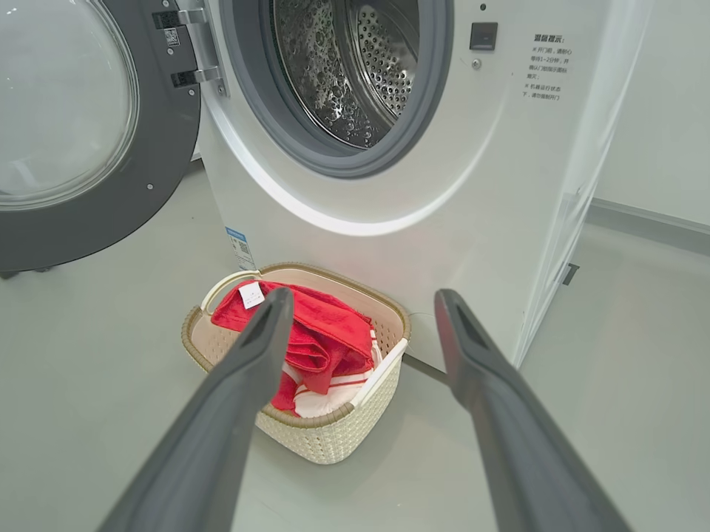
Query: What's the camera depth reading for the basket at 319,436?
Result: 39.9 centimetres
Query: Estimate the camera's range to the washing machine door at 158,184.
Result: 53.0 centimetres
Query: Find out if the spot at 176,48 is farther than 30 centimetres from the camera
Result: yes
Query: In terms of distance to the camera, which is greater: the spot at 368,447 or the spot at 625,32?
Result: the spot at 368,447
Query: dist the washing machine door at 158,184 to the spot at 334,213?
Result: 26.0 centimetres
